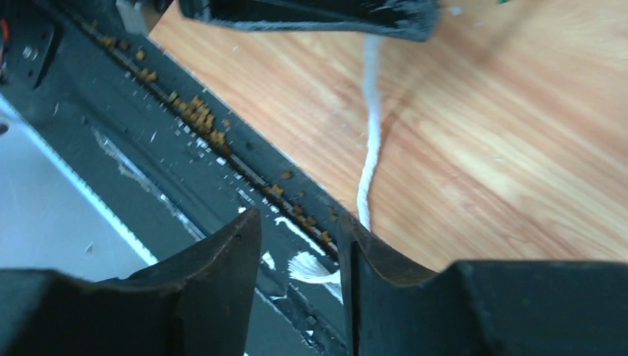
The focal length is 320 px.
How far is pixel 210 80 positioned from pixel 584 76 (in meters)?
0.239

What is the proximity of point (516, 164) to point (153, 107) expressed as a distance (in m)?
0.274

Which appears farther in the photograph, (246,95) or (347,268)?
(246,95)

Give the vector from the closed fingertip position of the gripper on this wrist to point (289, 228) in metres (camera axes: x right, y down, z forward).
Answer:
(-0.010, 0.021, 0.091)

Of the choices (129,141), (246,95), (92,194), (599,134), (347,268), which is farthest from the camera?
(92,194)

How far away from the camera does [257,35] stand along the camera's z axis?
0.753 feet

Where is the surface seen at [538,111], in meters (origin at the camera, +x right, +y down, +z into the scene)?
(0.127, -0.036, 0.176)

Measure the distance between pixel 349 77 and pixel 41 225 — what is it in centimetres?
35.6

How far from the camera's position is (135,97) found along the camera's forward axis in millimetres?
276

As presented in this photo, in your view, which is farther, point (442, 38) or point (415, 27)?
point (442, 38)

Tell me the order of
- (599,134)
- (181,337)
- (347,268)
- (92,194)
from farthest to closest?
(92,194), (599,134), (347,268), (181,337)

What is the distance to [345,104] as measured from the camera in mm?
214

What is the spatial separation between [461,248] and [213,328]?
16.7 centimetres

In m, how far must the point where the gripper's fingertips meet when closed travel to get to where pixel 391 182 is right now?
0.085

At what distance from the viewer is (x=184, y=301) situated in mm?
64

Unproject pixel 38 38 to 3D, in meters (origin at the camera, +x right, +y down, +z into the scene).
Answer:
(-0.259, -0.132, 0.300)

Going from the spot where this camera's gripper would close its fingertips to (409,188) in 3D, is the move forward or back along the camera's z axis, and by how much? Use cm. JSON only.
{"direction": "forward", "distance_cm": 5.6}

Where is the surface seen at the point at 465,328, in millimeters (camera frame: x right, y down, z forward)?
(16, 16, 33)

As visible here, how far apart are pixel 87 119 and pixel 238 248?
0.906 ft

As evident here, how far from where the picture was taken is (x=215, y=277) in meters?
0.083

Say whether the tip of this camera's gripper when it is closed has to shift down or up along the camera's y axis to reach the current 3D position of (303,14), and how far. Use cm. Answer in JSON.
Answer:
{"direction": "up", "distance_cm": 7.4}

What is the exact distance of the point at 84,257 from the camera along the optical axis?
0.319 meters

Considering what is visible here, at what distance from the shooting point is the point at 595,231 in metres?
0.174

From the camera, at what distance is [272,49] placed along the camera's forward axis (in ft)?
0.744

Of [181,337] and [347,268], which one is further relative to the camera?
[347,268]

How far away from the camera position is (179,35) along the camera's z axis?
25.2cm

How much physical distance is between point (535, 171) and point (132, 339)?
0.675 ft
